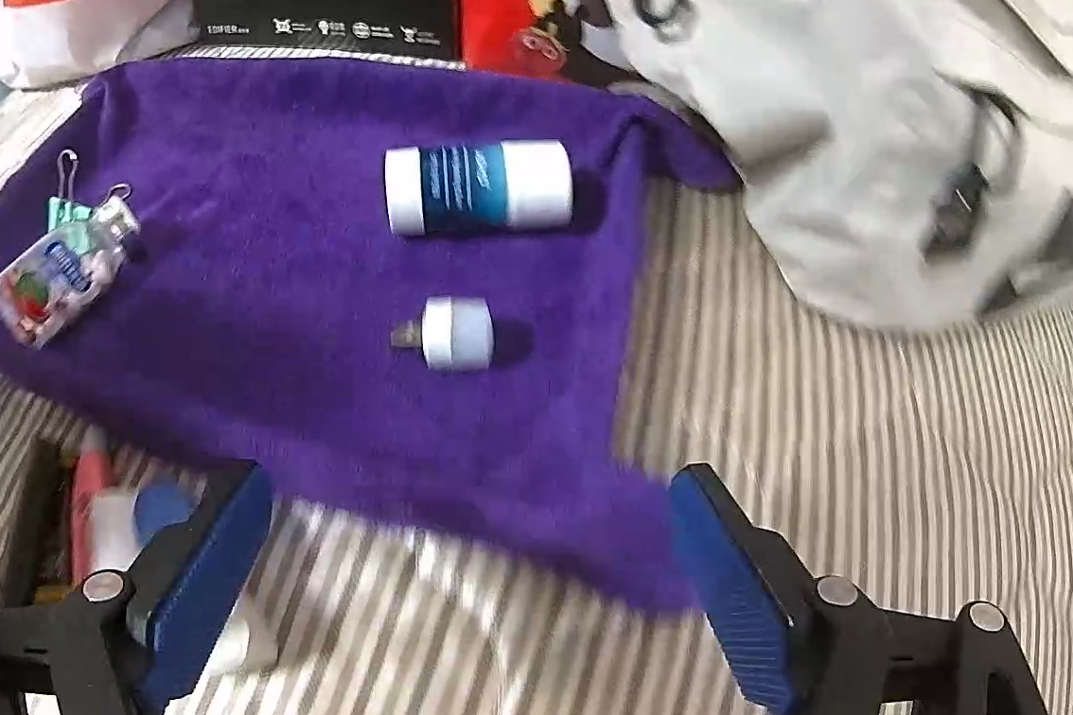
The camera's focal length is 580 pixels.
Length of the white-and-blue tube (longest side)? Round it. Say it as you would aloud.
Eight centimetres
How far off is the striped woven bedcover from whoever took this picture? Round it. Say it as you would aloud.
Seventeen centimetres
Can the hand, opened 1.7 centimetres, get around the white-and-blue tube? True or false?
False
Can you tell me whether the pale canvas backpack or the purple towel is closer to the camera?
The pale canvas backpack
